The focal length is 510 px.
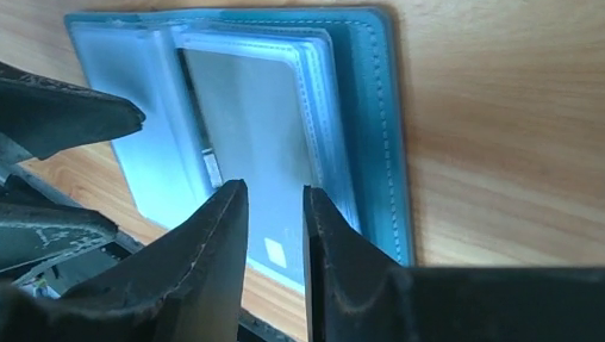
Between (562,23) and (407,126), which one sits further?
(407,126)

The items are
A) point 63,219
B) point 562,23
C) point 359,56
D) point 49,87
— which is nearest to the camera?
point 562,23

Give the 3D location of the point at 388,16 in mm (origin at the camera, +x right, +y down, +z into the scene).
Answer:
(21, -38, 123)

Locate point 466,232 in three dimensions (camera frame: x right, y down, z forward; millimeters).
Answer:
(45, 17, 142)

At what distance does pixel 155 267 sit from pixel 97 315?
4.3 cm

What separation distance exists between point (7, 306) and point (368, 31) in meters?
0.104

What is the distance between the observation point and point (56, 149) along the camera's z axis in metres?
0.201

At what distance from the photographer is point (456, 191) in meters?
0.138

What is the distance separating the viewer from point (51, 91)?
176mm

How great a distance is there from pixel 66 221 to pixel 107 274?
84mm

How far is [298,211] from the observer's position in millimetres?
165

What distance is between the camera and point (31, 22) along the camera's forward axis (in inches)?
9.82

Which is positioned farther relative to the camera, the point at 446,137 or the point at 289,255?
the point at 289,255

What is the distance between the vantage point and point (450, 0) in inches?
4.40

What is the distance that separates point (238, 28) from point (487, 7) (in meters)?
0.071

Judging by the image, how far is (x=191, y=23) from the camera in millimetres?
161

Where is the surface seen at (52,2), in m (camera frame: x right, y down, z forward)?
(-0.114, -0.077, 0.226)

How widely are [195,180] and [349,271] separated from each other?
0.407 feet

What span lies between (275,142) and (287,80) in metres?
0.023

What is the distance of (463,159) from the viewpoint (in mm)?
131

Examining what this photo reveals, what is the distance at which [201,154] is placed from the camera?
0.186 metres

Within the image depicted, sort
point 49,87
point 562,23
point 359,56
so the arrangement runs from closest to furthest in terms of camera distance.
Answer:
1. point 562,23
2. point 359,56
3. point 49,87

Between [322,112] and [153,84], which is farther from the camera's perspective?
[153,84]
